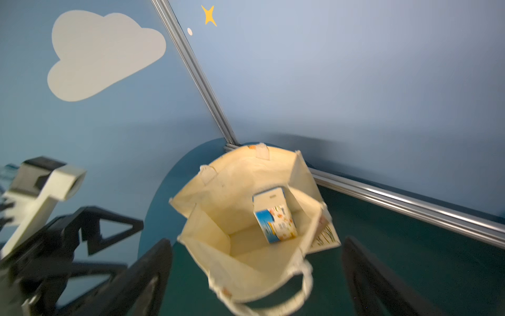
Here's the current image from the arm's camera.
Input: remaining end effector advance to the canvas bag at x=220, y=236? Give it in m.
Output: Still 0.277 m.
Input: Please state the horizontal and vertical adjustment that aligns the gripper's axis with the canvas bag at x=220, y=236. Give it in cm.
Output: Go 9.2 cm left and 32.9 cm down.
